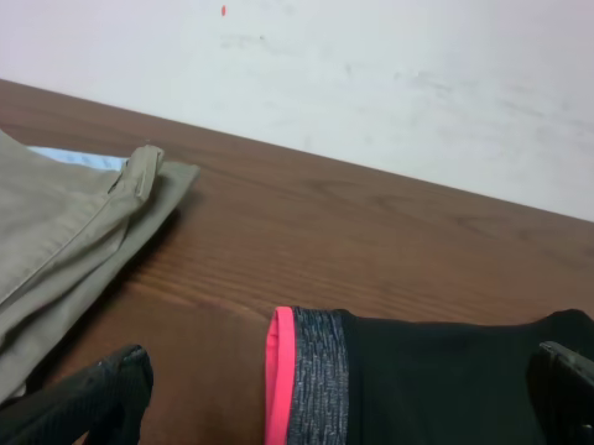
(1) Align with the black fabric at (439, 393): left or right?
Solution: right
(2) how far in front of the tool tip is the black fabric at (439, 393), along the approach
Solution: 5.3 in
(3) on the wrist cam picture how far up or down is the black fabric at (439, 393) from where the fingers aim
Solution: down: 6.5 in
